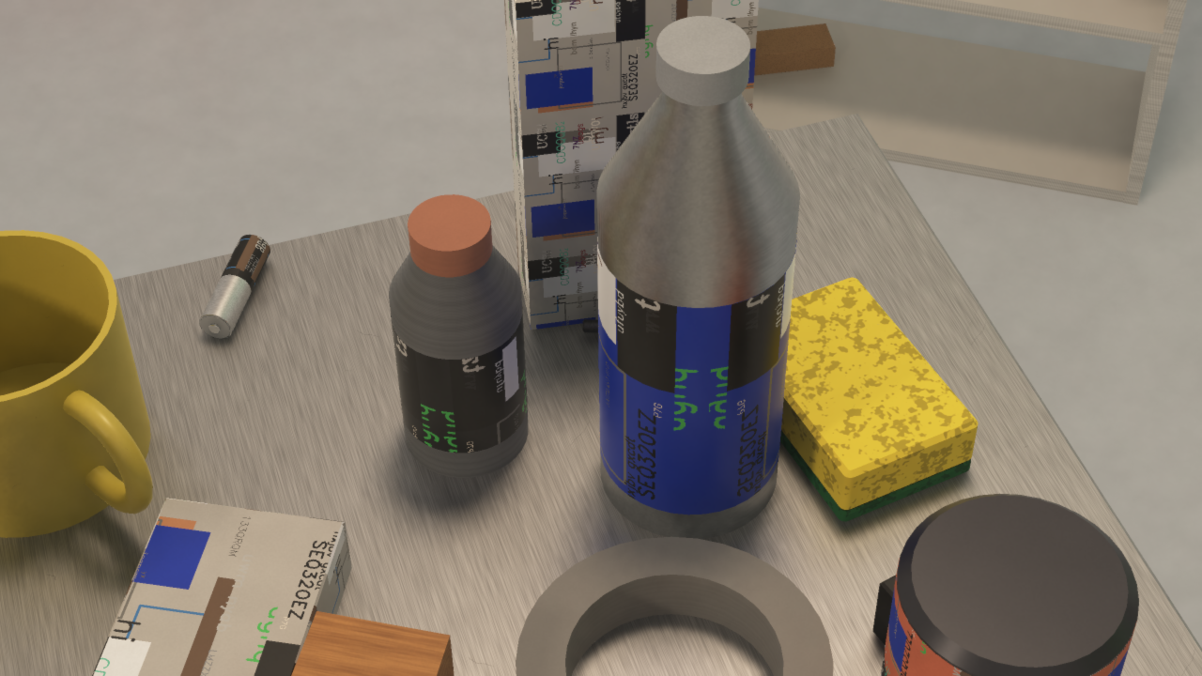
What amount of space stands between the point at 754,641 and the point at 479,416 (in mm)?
134

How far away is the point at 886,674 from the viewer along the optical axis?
66.5 centimetres

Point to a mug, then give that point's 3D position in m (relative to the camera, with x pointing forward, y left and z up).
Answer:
(73, 403), at (0.746, 0.191, -0.024)

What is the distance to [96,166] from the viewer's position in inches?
93.47

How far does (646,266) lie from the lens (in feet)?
2.252

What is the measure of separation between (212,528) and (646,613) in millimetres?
162

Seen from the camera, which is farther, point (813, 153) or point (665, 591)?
point (813, 153)

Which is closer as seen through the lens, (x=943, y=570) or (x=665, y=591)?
(x=943, y=570)

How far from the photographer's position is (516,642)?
75.1cm

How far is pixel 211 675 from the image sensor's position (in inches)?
27.86

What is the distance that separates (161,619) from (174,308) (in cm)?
18.7

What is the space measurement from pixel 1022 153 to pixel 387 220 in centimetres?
156.2

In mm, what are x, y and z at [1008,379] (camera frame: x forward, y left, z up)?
(840, -166, -17)

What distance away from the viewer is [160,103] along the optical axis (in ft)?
8.044

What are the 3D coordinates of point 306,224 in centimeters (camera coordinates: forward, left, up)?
(230.3, 32.9, 12.7)

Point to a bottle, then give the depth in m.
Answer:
(695,295), 0.689 m

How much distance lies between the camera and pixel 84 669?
745 millimetres

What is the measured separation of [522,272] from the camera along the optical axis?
86.5 centimetres

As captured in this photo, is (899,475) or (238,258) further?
(238,258)
